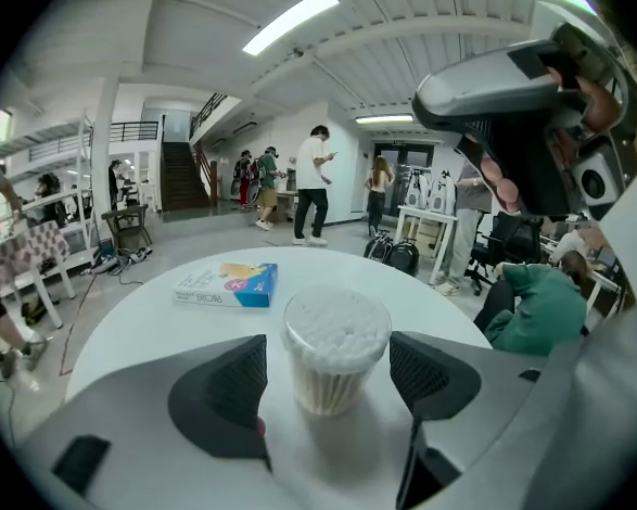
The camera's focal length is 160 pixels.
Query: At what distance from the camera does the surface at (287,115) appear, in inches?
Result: 127.5 inches
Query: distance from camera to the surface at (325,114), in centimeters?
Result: 273.5 centimeters
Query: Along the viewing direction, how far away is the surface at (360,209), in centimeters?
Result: 496.6 centimeters
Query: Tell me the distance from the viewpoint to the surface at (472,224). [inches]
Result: 43.5 inches
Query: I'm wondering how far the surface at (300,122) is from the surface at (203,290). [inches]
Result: 165.8 inches
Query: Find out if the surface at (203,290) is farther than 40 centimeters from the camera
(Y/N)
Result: N
